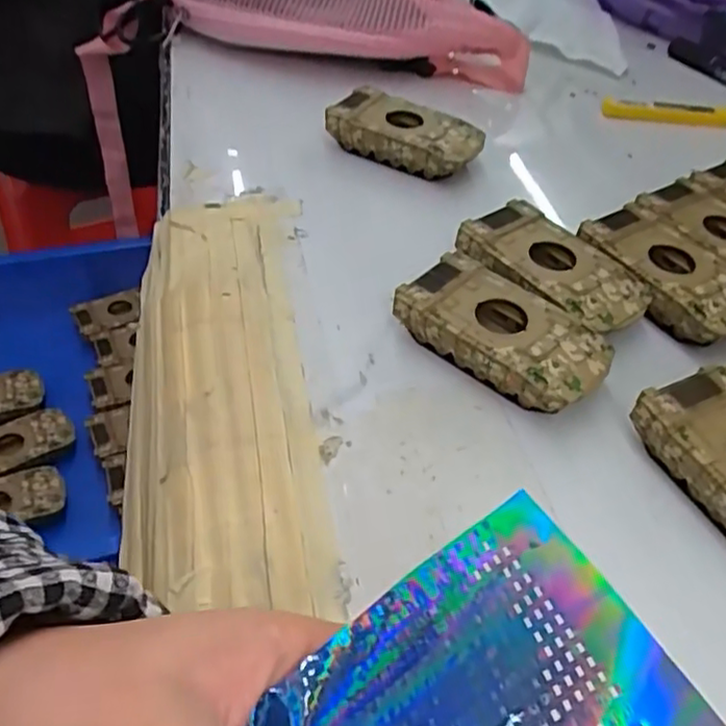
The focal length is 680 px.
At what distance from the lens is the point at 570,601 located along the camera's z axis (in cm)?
14.9

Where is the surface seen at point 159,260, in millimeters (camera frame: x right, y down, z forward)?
(-109, -55, 371)

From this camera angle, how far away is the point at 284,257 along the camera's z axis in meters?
0.367

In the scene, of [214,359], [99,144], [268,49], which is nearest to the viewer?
[214,359]

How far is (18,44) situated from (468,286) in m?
0.663

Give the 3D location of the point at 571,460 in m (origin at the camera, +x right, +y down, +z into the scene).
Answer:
(0.088, 0.042, 0.286)

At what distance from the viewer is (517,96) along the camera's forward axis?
53.4 centimetres

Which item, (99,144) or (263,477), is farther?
(99,144)

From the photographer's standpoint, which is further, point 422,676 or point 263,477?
point 263,477

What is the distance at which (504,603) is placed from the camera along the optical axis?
0.156m

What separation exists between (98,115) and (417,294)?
583 mm

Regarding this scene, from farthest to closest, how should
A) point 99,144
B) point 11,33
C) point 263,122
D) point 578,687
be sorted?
point 99,144, point 11,33, point 263,122, point 578,687

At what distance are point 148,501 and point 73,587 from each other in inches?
4.13

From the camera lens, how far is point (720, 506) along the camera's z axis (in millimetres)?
257

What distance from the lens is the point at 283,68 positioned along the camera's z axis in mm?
544

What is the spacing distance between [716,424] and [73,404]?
1.847 feet

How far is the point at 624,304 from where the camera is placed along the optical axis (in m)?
0.329

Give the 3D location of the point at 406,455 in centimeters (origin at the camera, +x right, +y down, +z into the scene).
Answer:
(1.9, 3.9, 28.8)

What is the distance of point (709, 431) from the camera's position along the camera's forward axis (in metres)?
0.270

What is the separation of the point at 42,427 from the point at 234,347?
15.26 inches

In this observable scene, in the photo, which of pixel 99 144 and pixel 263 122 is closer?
pixel 263 122

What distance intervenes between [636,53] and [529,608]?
1.900 feet

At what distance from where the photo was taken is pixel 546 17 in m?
0.609
